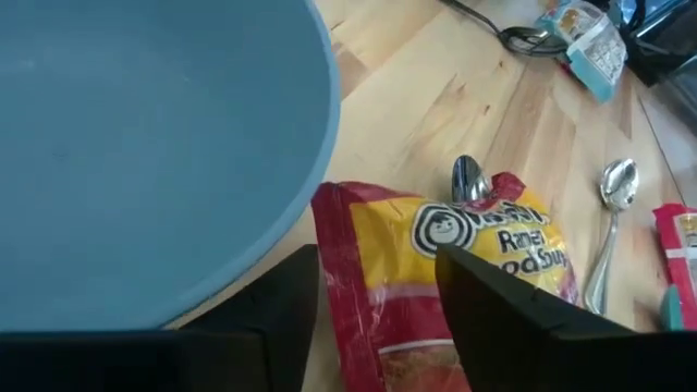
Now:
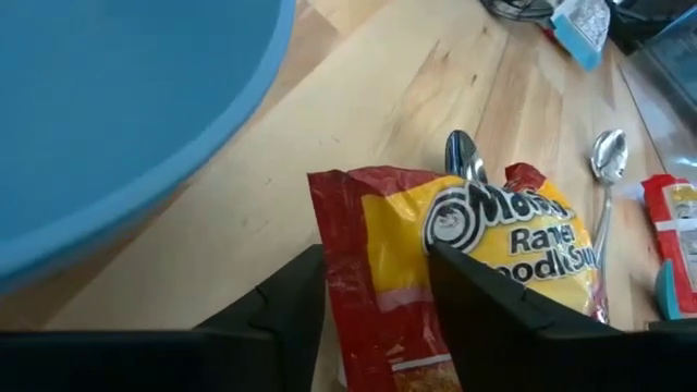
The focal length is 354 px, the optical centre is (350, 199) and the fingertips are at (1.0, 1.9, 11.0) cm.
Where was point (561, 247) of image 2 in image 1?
[533, 249]
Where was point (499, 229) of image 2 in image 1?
[486, 230]
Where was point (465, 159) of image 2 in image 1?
[470, 179]
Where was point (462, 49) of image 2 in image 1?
[477, 82]
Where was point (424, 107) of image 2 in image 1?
[438, 133]
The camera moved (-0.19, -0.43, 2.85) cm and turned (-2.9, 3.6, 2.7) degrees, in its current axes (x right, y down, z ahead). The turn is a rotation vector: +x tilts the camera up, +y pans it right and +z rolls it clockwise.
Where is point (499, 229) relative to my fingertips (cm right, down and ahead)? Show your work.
In image 1: (486, 230)
Lens distortion: small
With the camera's turn undone = (486, 230) rotated by (2.9, -3.6, -2.7) degrees = (462, 206)
Parallax in x = 462 - 499 = -37 px
Pixels from centre = 462 - 350 = 112 px
Depth = (focal length * move right - pixels from centre * move ahead) / parallax = (354 * (-0.19) - 112 * 2.85) / (-37) = (-67.26 - 319.2) / (-37) = -386.46 / (-37) = 10.4 cm
Right of the camera = (x - centre x) * depth / focal length = (499 - 350) * 10.4 / 354 = 4.4 cm
Down from the camera = (y - centre y) * depth / focal length = (229 - 199) * 10.4 / 354 = 0.9 cm
Offset = (right, down, depth) - fingertips = (4.4, 0.9, 10.4) - (1.0, 1.9, 11.0) = (3.4, -1.0, -0.6) cm
Between the fingers? maybe
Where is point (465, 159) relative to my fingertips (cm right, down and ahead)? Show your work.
In image 1: (470, 179)
Lens distortion: small
With the camera's turn undone = (470, 179) rotated by (2.9, -3.6, -2.7) degrees = (445, 156)
Parallax in x = 445 - 465 = -20 px
Pixels from centre = 445 - 350 = 95 px
Depth = (focal length * move right - pixels from centre * move ahead) / parallax = (354 * (-0.19) - 95 * 2.85) / (-20) = (-67.26 - 270.75) / (-20) = -338.01 / (-20) = 16.9 cm
Right of the camera = (x - centre x) * depth / focal length = (465 - 350) * 16.9 / 354 = 5.5 cm
Down from the camera = (y - centre y) * depth / focal length = (159 - 199) * 16.9 / 354 = -1.9 cm
Offset = (right, down, depth) - fingertips = (5.5, -1.9, 16.9) - (1.0, 1.9, 11.0) = (4.5, -3.8, 5.9) cm
Between the fingers? no
